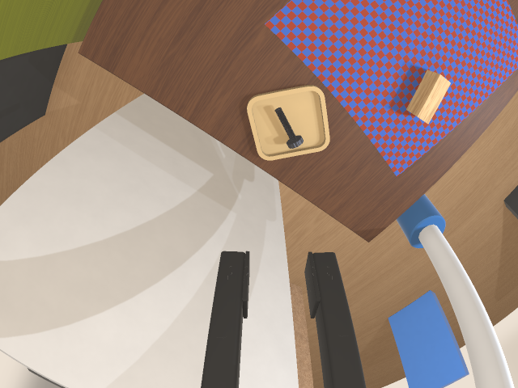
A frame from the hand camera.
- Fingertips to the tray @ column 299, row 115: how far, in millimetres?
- Around 276 millimetres.
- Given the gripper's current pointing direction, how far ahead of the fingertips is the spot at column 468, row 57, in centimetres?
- Around 27.7 centimetres.
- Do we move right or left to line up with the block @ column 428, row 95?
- Right.
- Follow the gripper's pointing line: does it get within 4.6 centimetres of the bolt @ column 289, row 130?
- Yes.
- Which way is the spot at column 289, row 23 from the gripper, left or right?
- Right.
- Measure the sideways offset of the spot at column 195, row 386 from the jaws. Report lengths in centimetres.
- 10.9 centimetres left.
